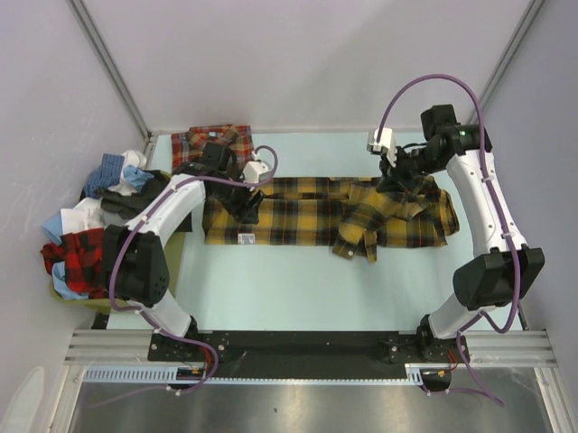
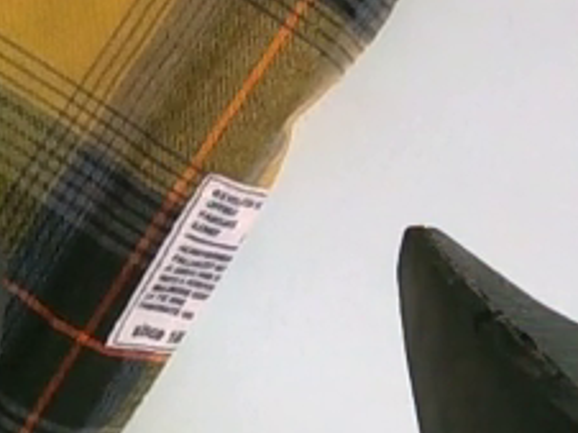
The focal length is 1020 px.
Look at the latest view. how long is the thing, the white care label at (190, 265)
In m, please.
Approximately 0.050 meters.
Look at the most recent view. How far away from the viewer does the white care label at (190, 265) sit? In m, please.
Approximately 0.248 meters.
